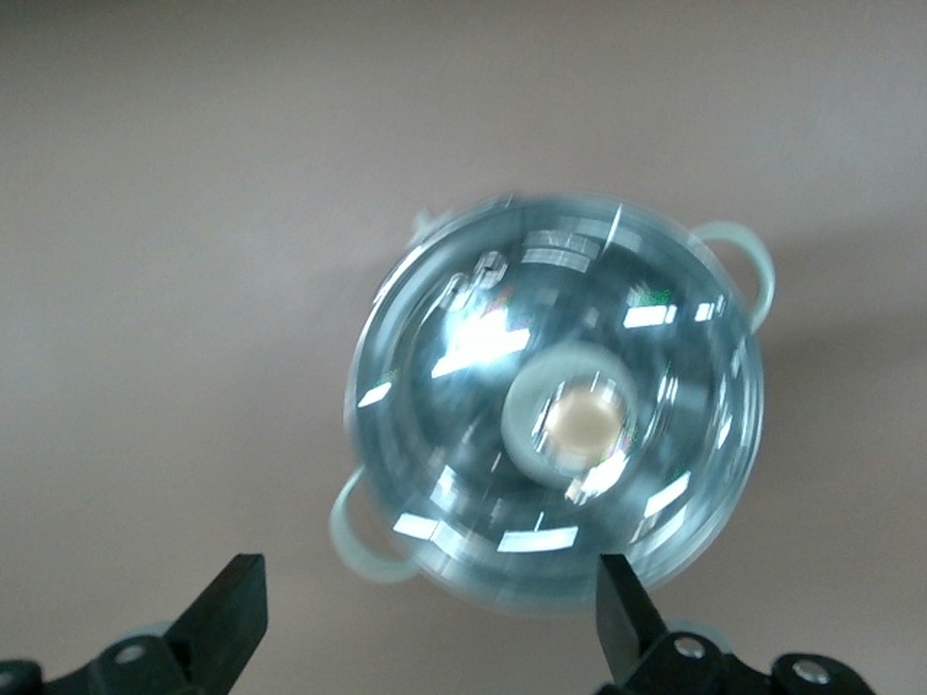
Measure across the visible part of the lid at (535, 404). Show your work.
Physical size ≈ 24.8 cm
Edges: (356, 454), (754, 344)
Size in pixels = √((754 - 356)² + (454 - 344)²) = 413 px
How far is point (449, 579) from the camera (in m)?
0.330
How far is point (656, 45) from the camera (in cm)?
44.7
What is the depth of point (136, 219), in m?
0.432
